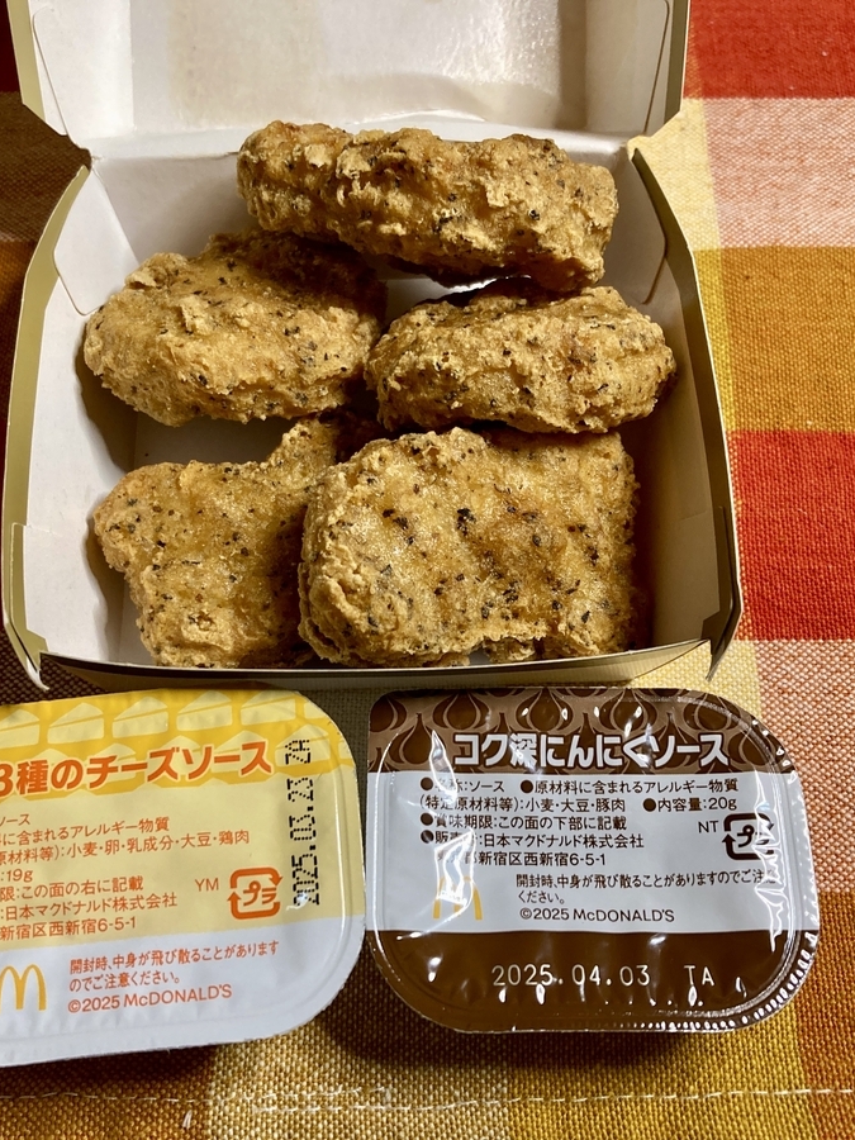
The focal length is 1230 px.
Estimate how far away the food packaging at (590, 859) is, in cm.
17.5
